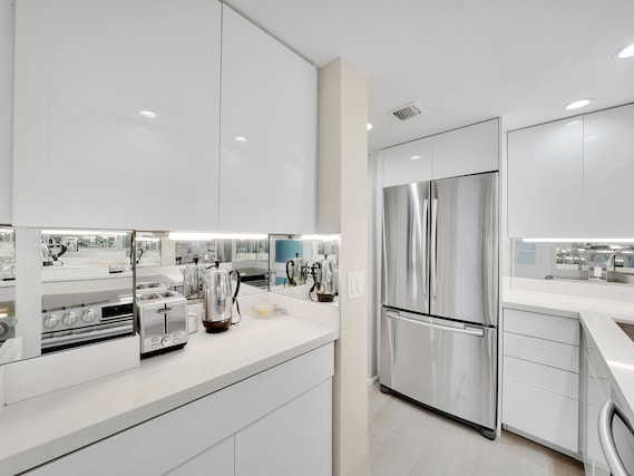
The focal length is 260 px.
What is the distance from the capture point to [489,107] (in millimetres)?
1901

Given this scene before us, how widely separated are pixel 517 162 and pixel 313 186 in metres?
2.00

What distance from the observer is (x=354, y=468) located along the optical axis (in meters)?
1.45

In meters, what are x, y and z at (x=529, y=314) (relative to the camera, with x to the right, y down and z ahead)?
(1.50, 0.54, 1.90)

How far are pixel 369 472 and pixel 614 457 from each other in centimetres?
137

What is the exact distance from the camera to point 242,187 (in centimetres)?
120

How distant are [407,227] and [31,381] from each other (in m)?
2.37

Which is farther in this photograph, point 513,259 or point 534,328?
point 513,259

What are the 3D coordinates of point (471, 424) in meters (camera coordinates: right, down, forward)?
(1.18, 1.42, 2.05)

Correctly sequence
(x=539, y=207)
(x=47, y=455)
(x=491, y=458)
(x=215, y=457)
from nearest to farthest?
(x=47, y=455), (x=215, y=457), (x=491, y=458), (x=539, y=207)

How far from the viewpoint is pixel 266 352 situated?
1075mm

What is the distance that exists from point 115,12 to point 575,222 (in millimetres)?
2990

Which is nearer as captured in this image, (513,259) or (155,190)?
(155,190)

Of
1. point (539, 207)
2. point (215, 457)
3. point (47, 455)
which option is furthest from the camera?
point (539, 207)

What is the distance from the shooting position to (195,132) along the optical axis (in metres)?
1.04

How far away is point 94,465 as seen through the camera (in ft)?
2.14

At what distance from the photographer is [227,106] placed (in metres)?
1.13

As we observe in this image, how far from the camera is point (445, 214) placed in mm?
2176

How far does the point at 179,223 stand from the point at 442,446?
7.43ft

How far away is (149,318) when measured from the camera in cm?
103

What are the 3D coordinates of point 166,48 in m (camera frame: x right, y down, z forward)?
(-0.56, -0.70, 0.96)

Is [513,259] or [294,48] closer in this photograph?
[294,48]

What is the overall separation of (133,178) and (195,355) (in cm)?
71
